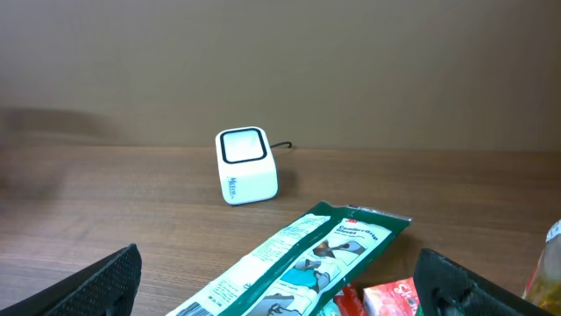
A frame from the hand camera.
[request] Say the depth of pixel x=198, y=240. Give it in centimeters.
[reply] 38.6 cm
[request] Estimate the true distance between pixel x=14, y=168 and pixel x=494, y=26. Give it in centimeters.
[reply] 102.5 cm
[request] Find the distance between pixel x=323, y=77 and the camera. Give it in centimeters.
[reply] 57.0 cm
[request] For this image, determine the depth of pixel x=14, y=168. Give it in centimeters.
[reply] 65.1 cm
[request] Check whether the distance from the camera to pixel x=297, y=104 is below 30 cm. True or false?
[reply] false
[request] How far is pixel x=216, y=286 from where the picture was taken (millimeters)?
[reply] 292 mm
